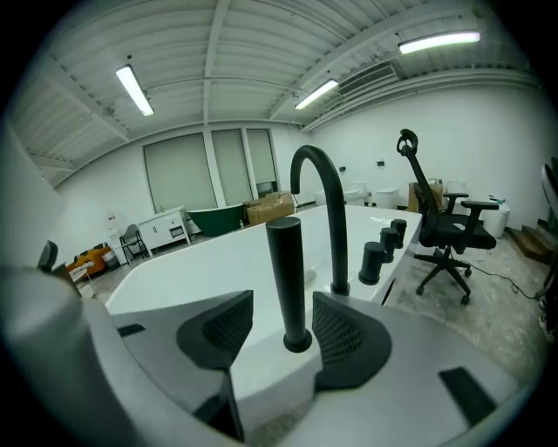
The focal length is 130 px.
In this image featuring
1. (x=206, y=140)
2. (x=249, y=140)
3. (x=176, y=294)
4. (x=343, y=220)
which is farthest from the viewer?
(x=249, y=140)

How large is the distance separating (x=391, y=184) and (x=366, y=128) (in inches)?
58.93

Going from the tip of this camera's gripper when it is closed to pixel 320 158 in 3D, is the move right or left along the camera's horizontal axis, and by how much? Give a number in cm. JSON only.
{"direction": "right", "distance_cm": 6.1}

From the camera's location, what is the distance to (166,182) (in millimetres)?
2523

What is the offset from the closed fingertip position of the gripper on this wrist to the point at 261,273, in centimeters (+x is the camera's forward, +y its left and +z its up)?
(73.2, 12.5, -26.2)

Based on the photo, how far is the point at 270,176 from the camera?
12.565ft

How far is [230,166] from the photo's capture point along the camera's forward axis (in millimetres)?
3203

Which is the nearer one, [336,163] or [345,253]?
[345,253]

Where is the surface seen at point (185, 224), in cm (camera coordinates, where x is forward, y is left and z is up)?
(255.7, 212.9, 2.8)

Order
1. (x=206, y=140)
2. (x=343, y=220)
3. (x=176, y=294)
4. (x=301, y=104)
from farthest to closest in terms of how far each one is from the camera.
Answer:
(x=206, y=140), (x=301, y=104), (x=176, y=294), (x=343, y=220)

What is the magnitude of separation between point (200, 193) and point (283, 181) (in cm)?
236.5

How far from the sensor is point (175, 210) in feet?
7.793

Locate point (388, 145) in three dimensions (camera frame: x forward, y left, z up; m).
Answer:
(2.193, -2.403, 1.808)

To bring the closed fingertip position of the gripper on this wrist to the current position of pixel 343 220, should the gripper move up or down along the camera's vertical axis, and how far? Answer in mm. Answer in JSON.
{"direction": "up", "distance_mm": 60}

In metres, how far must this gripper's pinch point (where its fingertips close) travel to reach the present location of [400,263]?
0.406

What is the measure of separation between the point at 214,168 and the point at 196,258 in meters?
3.073

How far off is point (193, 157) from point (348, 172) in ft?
13.600

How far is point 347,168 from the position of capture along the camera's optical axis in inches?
131.52

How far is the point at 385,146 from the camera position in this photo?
88.68 inches

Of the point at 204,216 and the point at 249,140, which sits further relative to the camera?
the point at 249,140

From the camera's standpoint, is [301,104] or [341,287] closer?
[341,287]

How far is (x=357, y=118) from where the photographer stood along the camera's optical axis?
2515 mm

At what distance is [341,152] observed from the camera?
10.899 ft

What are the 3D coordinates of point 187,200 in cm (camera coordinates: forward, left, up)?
(288.1, 234.0, 64.5)

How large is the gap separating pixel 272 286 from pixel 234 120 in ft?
12.457

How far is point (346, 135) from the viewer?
2.984 meters

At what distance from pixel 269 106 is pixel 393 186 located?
3.593 metres
